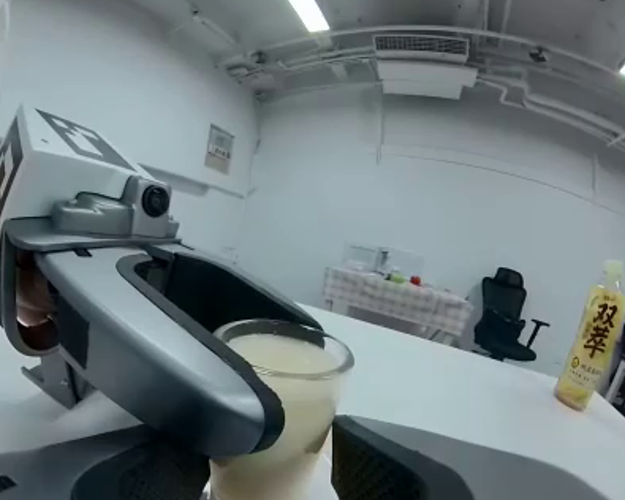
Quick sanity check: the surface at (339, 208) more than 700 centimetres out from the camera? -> no
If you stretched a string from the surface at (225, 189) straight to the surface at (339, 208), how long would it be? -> 150 centimetres
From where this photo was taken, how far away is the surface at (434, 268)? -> 266 centimetres
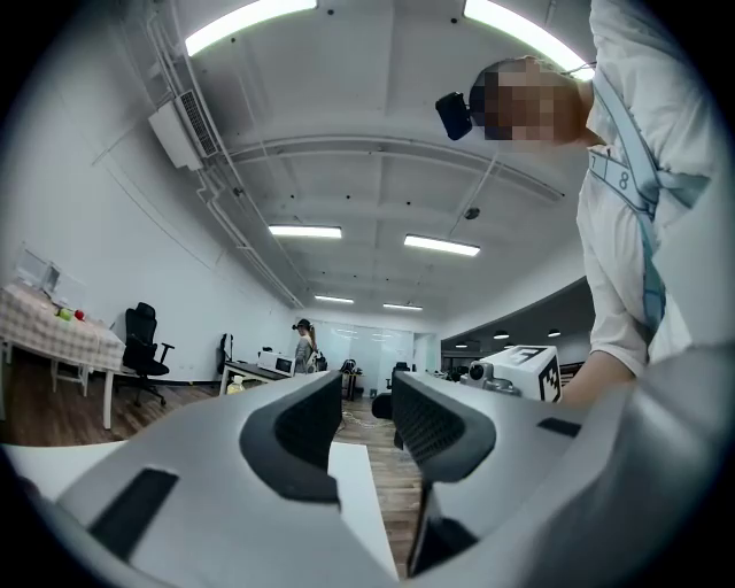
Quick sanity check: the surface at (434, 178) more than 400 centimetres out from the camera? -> no
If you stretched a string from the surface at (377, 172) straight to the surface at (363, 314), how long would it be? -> 449 centimetres
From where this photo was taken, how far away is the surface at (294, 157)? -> 215 centimetres
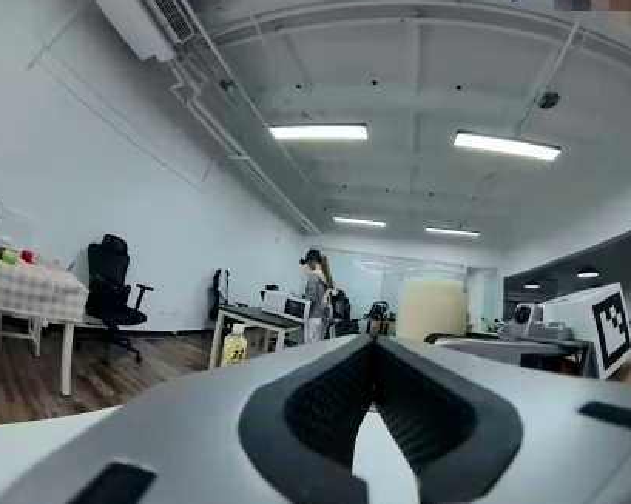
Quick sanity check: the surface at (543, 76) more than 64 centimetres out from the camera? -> yes
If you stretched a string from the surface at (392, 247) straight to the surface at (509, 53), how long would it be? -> 475 centimetres
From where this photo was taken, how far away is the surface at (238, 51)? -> 239 centimetres
